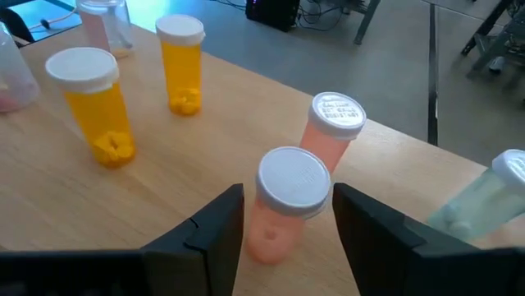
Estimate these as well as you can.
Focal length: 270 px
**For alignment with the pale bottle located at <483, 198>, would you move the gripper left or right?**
right

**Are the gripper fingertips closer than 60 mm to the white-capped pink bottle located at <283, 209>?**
yep

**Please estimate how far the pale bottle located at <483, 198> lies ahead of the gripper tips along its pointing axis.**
about 16 mm

